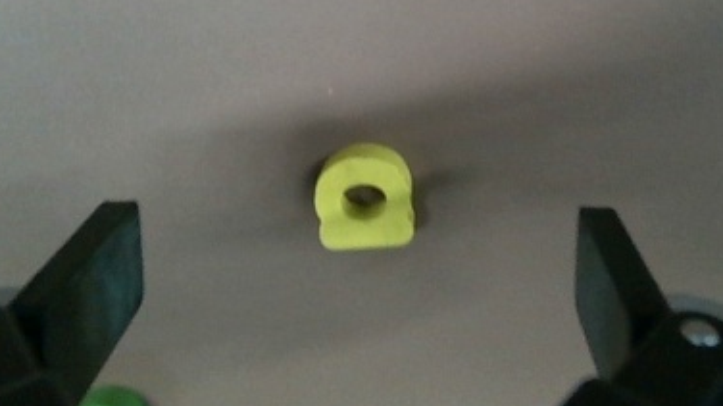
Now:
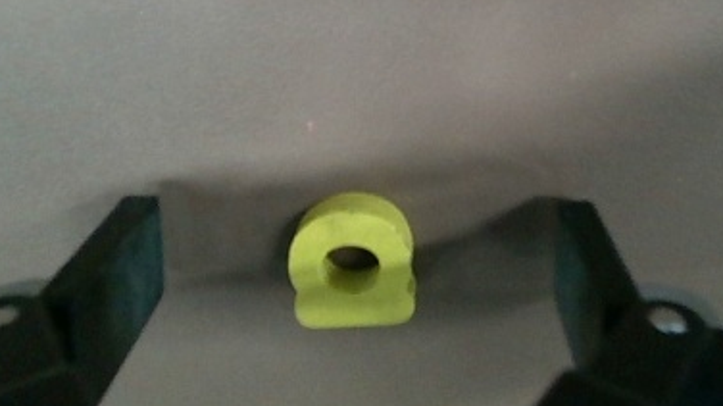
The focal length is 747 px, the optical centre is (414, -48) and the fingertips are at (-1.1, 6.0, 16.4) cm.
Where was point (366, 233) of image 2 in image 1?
[375, 175]
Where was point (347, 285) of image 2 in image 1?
[360, 214]
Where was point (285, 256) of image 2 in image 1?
[310, 193]
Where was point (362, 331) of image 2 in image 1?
[373, 251]
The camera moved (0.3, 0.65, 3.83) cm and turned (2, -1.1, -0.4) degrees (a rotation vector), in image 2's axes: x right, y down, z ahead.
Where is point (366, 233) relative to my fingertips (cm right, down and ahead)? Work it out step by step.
Same point in image 1: (375, 175)
Lens distortion: small
With the camera's turn undone = (375, 175) rotated by (-2, 1.1, 0.4) degrees = (387, 203)
Shift in y = 203 - 233 = -30 px
Pixels from centre = 203 - (-48) = 251 px
Depth = (focal length · move down - pixels from centre · move ahead) / shift = (747 · 0.65 - 251 · 3.83) / (-30) = (485.55 - 961.33) / (-30) = -475.78 / (-30) = 15.9 cm
Right of the camera = (x - centre x) · depth / focal length = (366 - 414) · 15.9 / 747 = -1.0 cm
Down from the camera = (y - centre y) · depth / focal length = (233 - (-48)) · 15.9 / 747 = 6.0 cm
From the fingertips = (right, down, depth) - fingertips = (-1.0, 6.0, 15.9) - (-1.1, 6.0, 16.4) = (0.1, 0.0, -0.5) cm
Is that point where the fingertips would close? yes
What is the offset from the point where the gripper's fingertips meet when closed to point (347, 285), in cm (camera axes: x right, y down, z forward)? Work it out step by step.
Same point in image 1: (360, 214)
Lens distortion: small
With the camera's turn undone = (360, 214) rotated by (-2, 1.1, 0.4) degrees = (372, 243)
Shift in y = 243 - 285 = -42 px
Pixels from centre = 243 - (-48) = 291 px
Depth = (focal length · move down - pixels from centre · move ahead) / shift = (747 · 0.65 - 291 · 3.83) / (-42) = (485.55 - 1114.53) / (-42) = -628.98 / (-42) = 15.0 cm
Right of the camera = (x - centre x) · depth / focal length = (347 - 414) · 15.0 / 747 = -1.3 cm
Down from the camera = (y - centre y) · depth / focal length = (285 - (-48)) · 15.0 / 747 = 6.7 cm
From the fingertips = (right, down, depth) - fingertips = (-1.3, 6.7, 15.0) - (-1.1, 6.0, 16.4) = (-0.2, 0.7, -1.4) cm
Is that point where the fingertips would close? yes
